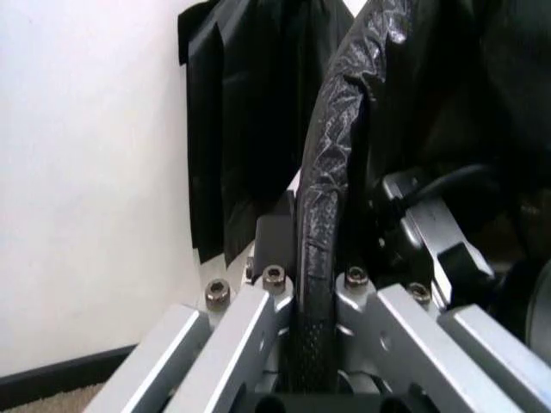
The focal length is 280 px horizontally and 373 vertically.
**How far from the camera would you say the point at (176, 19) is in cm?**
37.5 cm from the camera.

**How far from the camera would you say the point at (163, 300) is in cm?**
51.3 cm from the camera.

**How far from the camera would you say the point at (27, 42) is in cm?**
32.5 cm from the camera.

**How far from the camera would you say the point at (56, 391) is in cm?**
48.8 cm from the camera.

